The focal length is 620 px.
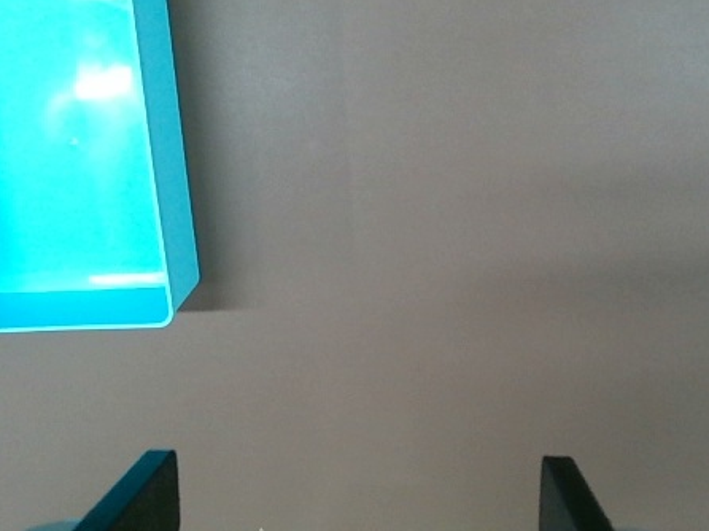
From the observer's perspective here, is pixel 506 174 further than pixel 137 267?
No

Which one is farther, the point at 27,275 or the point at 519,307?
the point at 27,275

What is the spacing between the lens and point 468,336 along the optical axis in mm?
631

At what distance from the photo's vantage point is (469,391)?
64.6 centimetres

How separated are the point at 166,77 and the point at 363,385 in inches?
14.13

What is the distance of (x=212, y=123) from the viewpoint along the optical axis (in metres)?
0.60

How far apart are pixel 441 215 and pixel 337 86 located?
158 mm

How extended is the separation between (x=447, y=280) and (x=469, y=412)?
0.485ft

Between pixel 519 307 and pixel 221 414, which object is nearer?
pixel 519 307

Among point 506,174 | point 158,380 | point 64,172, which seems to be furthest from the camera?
point 158,380

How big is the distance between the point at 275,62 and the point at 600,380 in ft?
1.50

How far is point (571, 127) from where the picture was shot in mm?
573

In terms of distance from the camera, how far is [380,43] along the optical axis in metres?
0.57

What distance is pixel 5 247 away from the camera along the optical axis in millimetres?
654

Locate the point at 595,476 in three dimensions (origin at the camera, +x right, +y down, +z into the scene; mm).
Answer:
(264, 230, 656)

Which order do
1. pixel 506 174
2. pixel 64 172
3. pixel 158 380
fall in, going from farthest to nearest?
pixel 158 380, pixel 64 172, pixel 506 174

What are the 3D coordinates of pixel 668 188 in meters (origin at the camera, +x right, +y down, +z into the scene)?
(0.306, -0.075, 0.578)

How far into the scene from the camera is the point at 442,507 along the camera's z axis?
2.235 ft

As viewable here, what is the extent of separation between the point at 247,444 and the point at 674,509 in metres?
0.48

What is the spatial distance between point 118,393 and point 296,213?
27.9 centimetres

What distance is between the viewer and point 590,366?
627mm

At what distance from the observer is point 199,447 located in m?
0.69

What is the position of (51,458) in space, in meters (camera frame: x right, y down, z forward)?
(-0.335, 0.214, 0.707)
